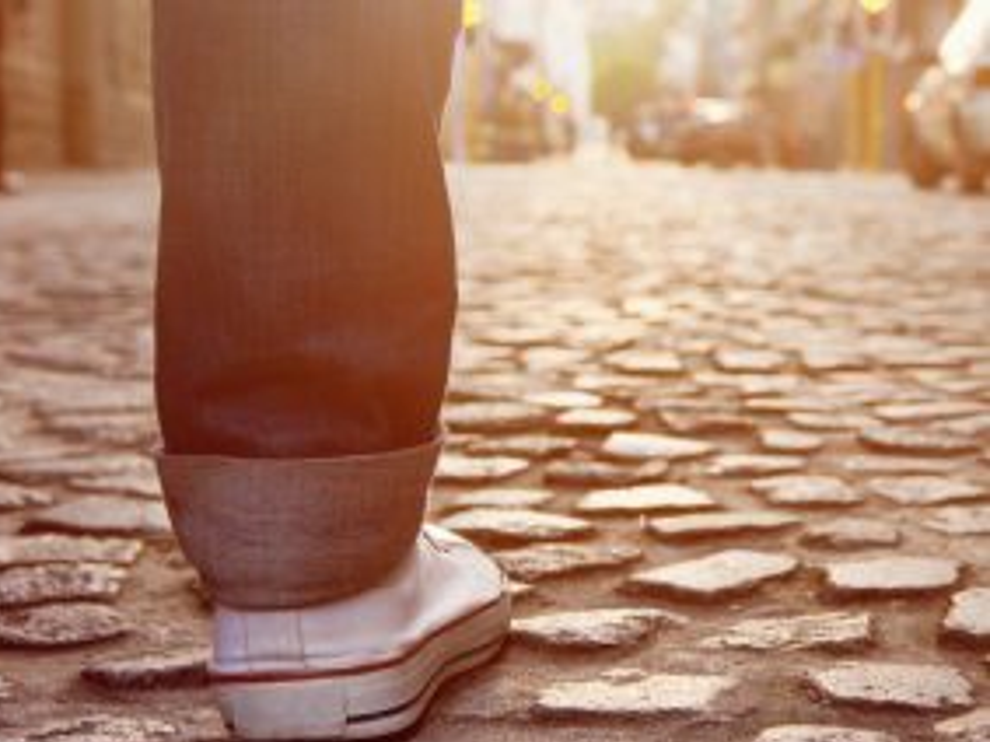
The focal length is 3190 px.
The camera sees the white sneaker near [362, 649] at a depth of 1.81 m.
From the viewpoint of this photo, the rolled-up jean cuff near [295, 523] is 1.79 m away.
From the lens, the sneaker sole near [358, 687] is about 1.81 m away.
